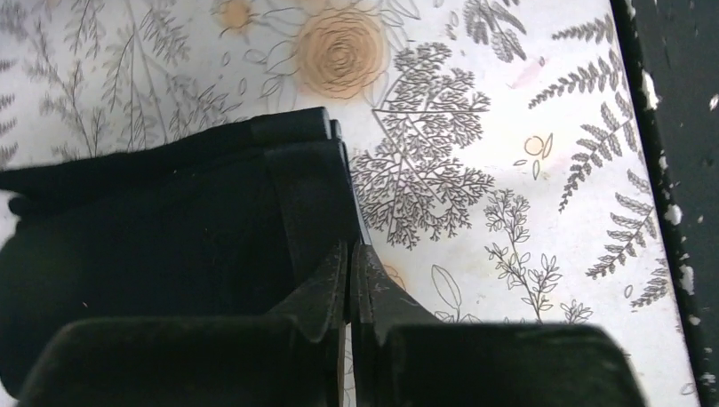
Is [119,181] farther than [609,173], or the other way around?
[119,181]

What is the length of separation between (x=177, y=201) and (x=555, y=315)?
170mm

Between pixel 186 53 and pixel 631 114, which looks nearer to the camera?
pixel 631 114

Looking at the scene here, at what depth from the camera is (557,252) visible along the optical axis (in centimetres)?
15.3

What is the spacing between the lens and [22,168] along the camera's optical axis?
198 mm

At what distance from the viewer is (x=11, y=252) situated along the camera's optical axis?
0.646 ft

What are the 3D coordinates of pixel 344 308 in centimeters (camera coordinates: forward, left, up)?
(8.9, 0.4, -2.5)

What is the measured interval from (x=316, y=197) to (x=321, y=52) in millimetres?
65

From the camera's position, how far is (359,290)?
3.73 inches

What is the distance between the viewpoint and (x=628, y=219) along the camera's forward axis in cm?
14.7

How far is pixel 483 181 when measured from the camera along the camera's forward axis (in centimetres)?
15.7

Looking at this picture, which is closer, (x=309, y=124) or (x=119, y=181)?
(x=309, y=124)

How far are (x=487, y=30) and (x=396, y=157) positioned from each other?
0.207 ft

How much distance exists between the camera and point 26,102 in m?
0.199

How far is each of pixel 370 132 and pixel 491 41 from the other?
0.061 m

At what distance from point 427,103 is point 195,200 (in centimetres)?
11.0

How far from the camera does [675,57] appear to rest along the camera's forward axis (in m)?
0.142

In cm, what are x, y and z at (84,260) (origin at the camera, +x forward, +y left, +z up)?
(18.6, 13.5, -2.8)

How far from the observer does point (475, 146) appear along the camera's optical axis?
6.20 inches

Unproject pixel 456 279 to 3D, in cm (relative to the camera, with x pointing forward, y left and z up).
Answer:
(16.1, -4.1, -3.2)
